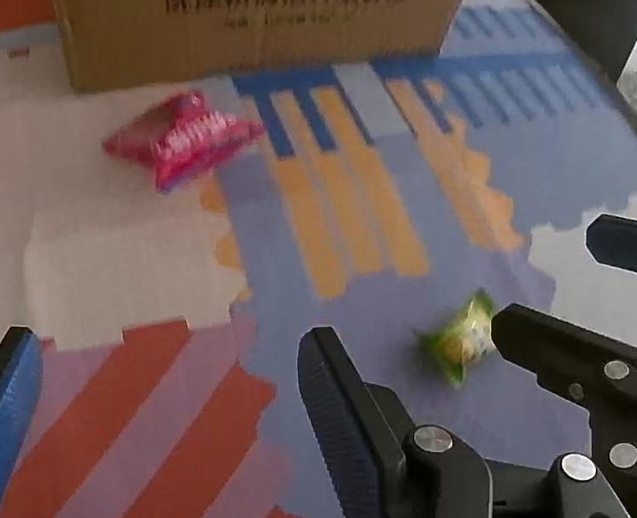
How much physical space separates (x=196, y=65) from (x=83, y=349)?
0.524 ft

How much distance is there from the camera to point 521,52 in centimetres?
35.1

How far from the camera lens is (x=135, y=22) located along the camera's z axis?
22.2 cm

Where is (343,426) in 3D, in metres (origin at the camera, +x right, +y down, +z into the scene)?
(0.006, 0.030, 0.091)

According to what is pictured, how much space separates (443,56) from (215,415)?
264mm

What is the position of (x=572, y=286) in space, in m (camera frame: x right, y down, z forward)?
(0.135, 0.017, 0.255)

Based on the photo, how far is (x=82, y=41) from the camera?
0.220 metres

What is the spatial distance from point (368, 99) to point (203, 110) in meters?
0.111

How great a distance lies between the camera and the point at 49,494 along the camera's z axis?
15.9cm

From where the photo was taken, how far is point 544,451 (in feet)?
0.684

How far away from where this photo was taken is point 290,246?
0.761 feet

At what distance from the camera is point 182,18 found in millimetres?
230

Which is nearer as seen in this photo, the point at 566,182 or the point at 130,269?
the point at 130,269

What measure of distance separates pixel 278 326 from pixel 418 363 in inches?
2.41

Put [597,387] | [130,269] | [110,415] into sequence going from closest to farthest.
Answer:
[597,387] < [110,415] < [130,269]

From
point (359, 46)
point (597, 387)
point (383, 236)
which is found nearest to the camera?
point (597, 387)

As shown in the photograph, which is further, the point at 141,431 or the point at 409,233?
the point at 409,233

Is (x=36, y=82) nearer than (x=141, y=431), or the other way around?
(x=141, y=431)

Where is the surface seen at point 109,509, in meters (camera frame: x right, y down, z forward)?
(-0.068, 0.092, 0.163)

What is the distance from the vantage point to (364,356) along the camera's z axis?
0.213 m

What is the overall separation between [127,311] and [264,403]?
0.217ft

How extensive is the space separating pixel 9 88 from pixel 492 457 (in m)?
0.305

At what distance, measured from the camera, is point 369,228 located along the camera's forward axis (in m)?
0.245
